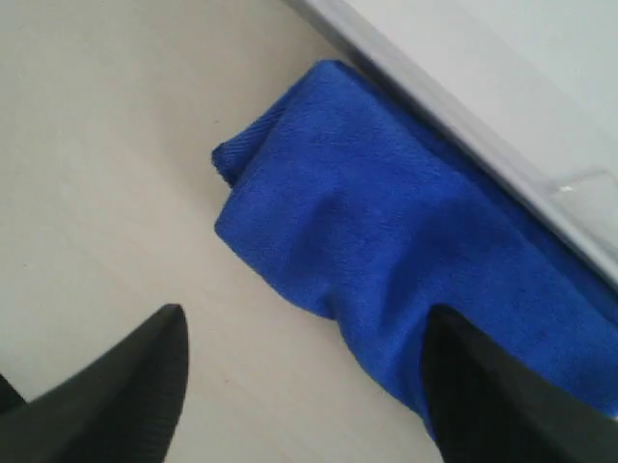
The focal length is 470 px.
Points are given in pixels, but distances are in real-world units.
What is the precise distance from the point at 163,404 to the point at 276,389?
0.415 feet

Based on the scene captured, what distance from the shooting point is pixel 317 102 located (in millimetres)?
167

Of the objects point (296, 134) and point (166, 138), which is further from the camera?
point (166, 138)

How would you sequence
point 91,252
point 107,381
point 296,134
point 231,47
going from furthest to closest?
point 91,252
point 231,47
point 296,134
point 107,381

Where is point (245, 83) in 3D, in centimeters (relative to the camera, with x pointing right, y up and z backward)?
(-2.6, 5.5, -20.3)

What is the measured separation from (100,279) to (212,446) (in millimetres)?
94

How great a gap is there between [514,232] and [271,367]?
0.118 m

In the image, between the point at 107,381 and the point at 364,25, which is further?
the point at 364,25

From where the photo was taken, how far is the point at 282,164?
0.171 meters

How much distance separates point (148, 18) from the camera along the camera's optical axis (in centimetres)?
20.9

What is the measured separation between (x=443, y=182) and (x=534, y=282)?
45 millimetres

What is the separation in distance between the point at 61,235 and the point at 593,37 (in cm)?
23.8

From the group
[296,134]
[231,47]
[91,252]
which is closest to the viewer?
[296,134]

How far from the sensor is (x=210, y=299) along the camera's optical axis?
0.707 ft

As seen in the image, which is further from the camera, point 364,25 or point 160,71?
point 160,71

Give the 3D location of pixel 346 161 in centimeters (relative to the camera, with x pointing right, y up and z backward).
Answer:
(1.4, 1.8, -16.9)

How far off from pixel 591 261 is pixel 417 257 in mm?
57

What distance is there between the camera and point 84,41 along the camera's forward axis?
0.216m

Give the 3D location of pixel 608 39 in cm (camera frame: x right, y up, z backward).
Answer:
(10.7, 6.2, -17.1)

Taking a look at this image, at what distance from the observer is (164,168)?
8.42 inches

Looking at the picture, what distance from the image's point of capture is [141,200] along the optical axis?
0.714ft

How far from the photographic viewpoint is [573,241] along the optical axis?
16.4cm

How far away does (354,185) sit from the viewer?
170 mm
